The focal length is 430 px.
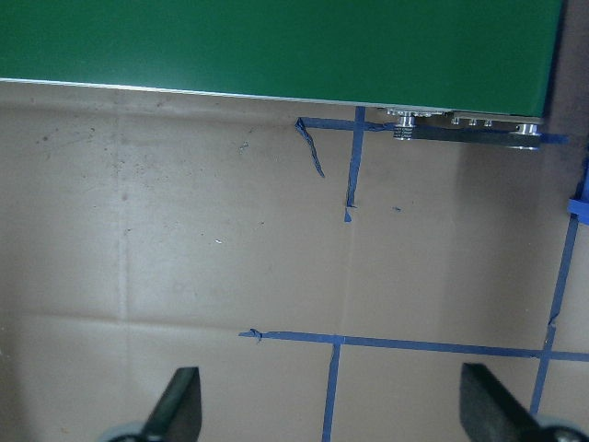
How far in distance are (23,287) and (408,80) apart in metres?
0.469

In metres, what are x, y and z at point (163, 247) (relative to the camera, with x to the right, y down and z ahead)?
(-0.147, 0.029, 0.474)

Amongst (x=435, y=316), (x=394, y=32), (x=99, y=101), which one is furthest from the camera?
(x=435, y=316)

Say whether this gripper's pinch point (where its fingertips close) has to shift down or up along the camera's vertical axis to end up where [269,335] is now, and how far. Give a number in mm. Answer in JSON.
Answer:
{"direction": "down", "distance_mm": 74}

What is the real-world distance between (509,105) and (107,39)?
346 millimetres

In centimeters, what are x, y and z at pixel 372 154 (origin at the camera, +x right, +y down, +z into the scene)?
(7.9, -7.0, 44.7)

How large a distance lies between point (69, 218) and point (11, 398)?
0.246 m

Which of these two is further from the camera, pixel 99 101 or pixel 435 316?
pixel 435 316

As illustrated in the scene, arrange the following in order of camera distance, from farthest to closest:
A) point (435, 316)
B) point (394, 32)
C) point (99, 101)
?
point (435, 316), point (99, 101), point (394, 32)

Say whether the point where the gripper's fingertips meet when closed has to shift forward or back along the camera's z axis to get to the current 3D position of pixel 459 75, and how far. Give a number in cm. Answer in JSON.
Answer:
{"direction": "forward", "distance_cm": 20.0}

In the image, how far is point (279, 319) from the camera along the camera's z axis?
1.599ft

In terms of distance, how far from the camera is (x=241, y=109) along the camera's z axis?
44.1cm

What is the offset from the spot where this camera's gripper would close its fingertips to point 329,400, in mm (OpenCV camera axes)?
(27, 154, 346)

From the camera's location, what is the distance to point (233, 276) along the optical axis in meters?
0.479

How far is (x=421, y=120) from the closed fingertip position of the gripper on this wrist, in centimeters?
29.2

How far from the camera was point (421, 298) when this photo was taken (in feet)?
1.567

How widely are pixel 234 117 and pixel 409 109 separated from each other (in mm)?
178

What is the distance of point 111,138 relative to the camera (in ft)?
1.478

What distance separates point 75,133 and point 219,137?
15.3 centimetres

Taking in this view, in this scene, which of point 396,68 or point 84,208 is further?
point 84,208

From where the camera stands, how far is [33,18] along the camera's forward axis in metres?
0.361

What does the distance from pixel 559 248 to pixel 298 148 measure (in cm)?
30.1

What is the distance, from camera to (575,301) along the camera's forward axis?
0.473 metres

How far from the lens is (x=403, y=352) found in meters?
0.491

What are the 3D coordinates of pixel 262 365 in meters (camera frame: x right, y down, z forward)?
(-0.039, 0.168, 0.500)

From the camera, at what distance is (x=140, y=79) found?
367 millimetres

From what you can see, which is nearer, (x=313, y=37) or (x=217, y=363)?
(x=313, y=37)
